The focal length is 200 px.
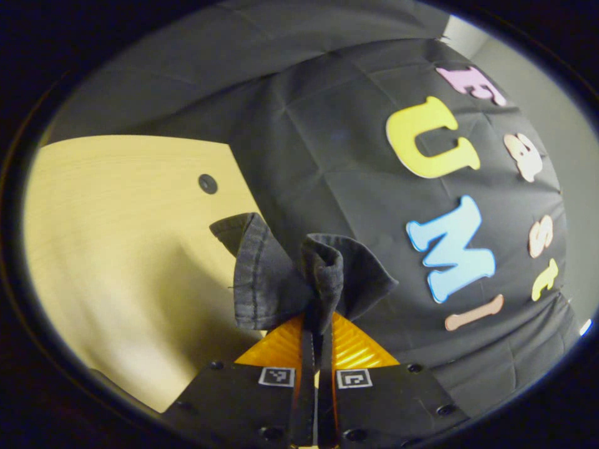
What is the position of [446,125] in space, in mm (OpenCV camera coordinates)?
(505, -407, 470)

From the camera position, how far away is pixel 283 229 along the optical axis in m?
0.74

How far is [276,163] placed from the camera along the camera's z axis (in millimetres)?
751

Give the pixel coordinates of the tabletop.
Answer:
(121, 236)

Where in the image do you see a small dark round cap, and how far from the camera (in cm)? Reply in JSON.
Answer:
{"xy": [208, 183], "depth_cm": 46.2}

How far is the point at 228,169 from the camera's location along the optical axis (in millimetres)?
562

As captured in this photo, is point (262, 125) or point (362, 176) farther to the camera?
point (262, 125)

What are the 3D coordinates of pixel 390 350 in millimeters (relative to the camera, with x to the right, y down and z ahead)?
(451, 751, 746)

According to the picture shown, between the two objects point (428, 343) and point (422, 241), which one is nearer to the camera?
point (422, 241)

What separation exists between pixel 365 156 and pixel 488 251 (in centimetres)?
61.3

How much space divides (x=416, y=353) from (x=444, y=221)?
32.61 inches

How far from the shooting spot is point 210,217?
42.3 centimetres

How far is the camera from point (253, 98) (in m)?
0.82

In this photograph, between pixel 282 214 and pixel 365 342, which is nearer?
pixel 365 342

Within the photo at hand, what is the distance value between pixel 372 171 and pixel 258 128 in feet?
1.88

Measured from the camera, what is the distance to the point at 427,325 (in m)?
0.65

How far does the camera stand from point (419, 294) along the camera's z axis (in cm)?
59.6

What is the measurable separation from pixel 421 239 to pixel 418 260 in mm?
85

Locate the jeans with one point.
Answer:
[296,278]

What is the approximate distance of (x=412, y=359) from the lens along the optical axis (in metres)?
0.71
